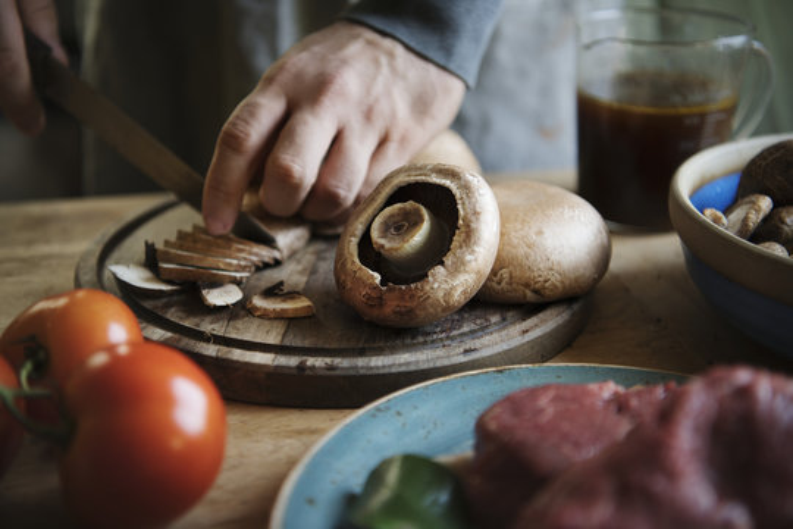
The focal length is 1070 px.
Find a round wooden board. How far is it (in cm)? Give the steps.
Location: (326, 334)
Edge pixels: (75, 281), (551, 356)
Span in pixels = √((551 - 75)² + (356 - 281)²) = 482 px
Real span ≈ 22.4 cm
Depth = focal length × real span / span in pixels = 1070 × 22.4 / 482 = 49.7 cm
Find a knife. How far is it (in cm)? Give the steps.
Location: (125, 132)
Edge pixels: (25, 44), (275, 244)
Span in pixels = √((275 - 25)² + (244 - 44)²) = 320 px
Real span ≈ 17.4 cm
Depth = focal length × real span / span in pixels = 1070 × 17.4 / 320 = 58.2 cm
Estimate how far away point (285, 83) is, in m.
0.576
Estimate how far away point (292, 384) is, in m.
0.478
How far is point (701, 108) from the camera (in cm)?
61.5
